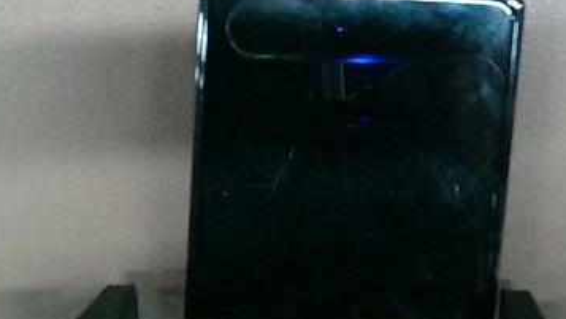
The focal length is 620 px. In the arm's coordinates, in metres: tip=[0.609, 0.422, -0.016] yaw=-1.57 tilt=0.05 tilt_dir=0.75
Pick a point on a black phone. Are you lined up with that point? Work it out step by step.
Black phone: at (357, 99)
Where the gripper would land: (323, 302)
Offset right in the image ≈ 0.011 m
Offset up in the image ≈ 0.058 m
Image right, in the arm's axes = (cos(yaw), sin(yaw)) = (cos(-1.57), sin(-1.57)) = (0.001, -1.000)
Image up, in the arm's axes = (-sin(yaw), cos(yaw)) = (1.000, 0.001)
Move = offset right × image right + offset up × image up = 0.011 × (0.001, -1.000) + 0.058 × (1.000, 0.001) = (0.058, -0.011) m
New position = tip + move = (0.609, 0.422) + (0.058, -0.011) = (0.667, 0.411) m
Length of the move = √(0.058² + (-0.011)²) = 0.059 m
Lined up (within 0.02 m)? 0.059 ≥ 0.02, so no
